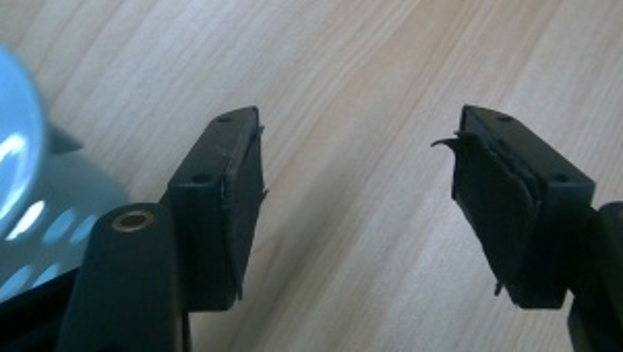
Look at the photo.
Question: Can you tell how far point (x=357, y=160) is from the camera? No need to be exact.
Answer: 15 cm from the camera.

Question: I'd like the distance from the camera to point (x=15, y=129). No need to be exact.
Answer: I'd estimate 7 cm.

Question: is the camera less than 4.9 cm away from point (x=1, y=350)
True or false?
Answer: False.

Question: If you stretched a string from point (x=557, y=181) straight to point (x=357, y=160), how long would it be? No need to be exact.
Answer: Straight line: 8 cm.

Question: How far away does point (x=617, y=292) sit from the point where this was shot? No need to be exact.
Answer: 6 cm, roughly.

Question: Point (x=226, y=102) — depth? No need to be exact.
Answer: 15 cm from the camera.

